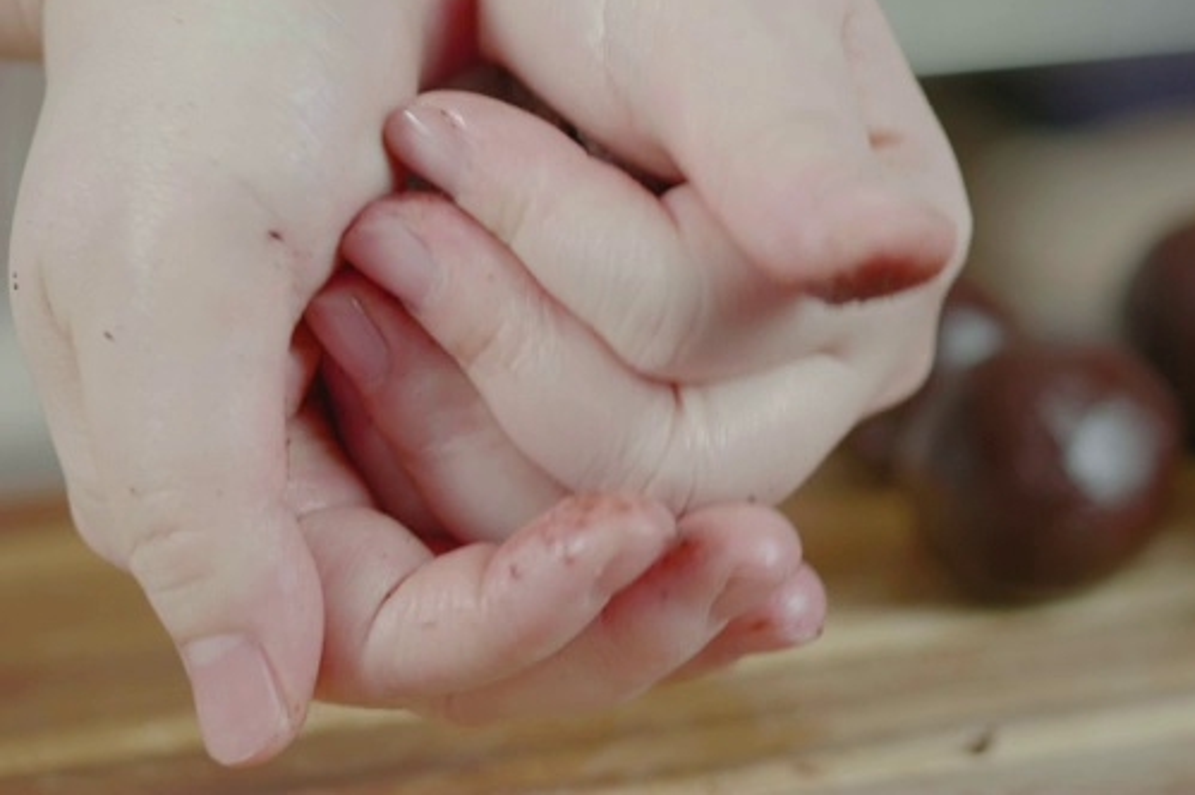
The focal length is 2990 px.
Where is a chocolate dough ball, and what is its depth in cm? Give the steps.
Location: (1042, 470)
Endpoints: (927, 539), (1167, 393)
Size in the image = sqrt((1167 - 927)^2 + (539 - 393)^2) = 281 px
Actual size: about 3.1 cm
Depth = focal length * actual size / size in the image = 2990 * 3.1 / 281 = 33.0 cm
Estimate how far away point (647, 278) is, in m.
0.229
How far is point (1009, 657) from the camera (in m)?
0.322
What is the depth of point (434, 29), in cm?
25.1
